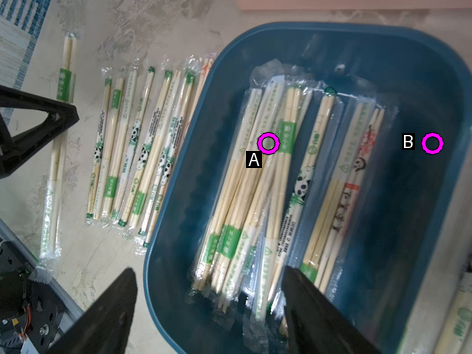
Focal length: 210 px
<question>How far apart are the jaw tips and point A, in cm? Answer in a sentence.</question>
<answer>I estimate 14.1 centimeters.</answer>
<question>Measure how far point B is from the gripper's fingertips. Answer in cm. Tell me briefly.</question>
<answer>14.9 centimeters.</answer>
